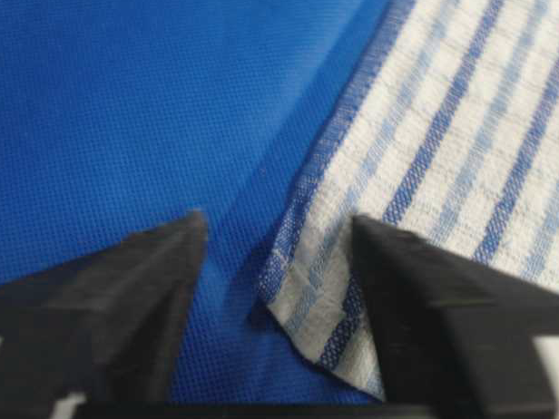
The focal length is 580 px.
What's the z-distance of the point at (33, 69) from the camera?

Roughly 15.2 centimetres.

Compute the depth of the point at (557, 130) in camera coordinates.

16.6 centimetres, roughly.

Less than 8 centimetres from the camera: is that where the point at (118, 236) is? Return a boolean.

false

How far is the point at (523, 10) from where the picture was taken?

Roughly 18.1 centimetres.

